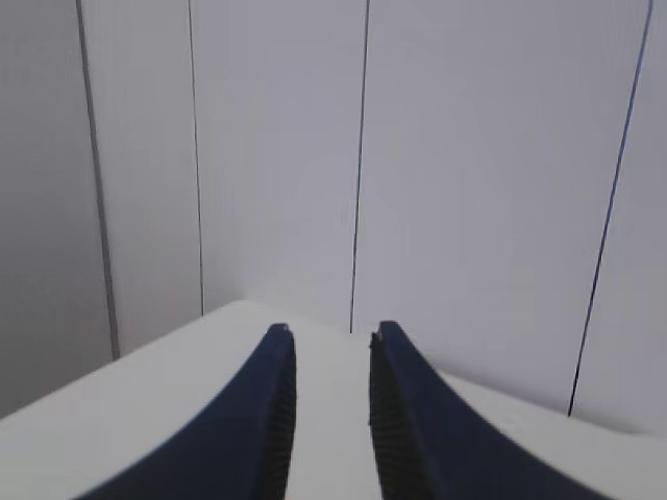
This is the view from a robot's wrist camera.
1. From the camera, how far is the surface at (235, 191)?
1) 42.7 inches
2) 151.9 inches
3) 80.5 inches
1
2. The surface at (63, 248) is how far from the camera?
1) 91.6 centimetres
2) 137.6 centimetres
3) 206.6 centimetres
2
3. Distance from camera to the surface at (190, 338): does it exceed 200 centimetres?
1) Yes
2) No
2
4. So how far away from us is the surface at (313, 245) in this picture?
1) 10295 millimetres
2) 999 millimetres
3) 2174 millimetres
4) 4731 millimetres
2
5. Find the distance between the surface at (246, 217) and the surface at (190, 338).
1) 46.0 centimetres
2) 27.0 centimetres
2
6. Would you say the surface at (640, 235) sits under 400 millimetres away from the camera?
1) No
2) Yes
1
